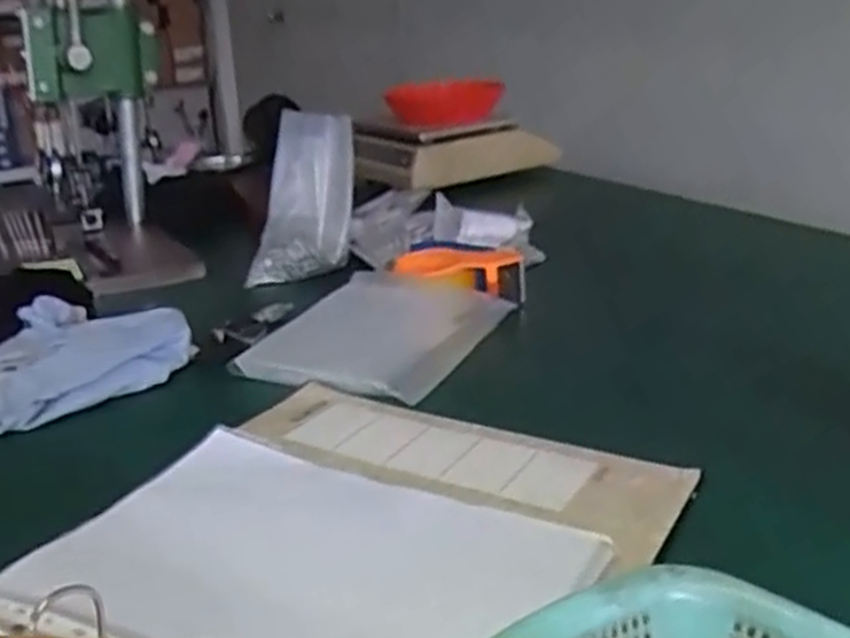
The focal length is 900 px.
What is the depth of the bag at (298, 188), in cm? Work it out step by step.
Edge pixels: (329, 113), (293, 281)
Physical span: about 22.6 cm
Span in the image = sqrt((329 - 293)^2 + (281 - 113)^2) = 172 px
Distance = focal length * physical span / span in the image = 900 * 22.6 / 172 = 118.3 cm
